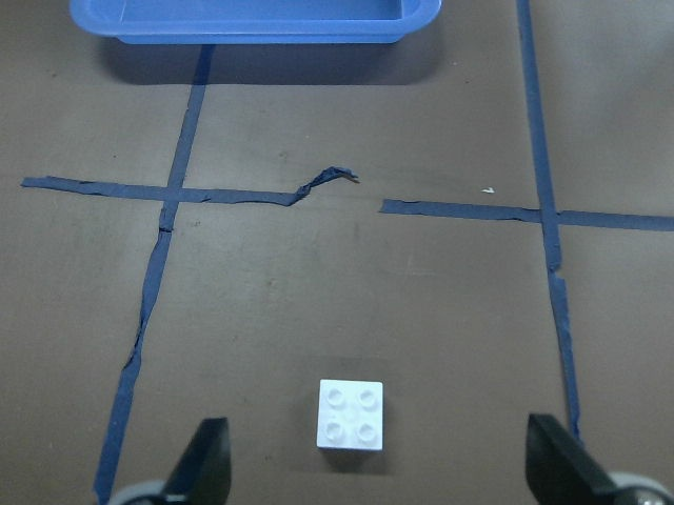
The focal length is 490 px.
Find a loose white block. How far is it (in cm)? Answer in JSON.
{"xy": [351, 413], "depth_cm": 23.8}
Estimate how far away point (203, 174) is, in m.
0.321
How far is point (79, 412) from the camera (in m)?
0.260
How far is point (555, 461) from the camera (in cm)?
12.6
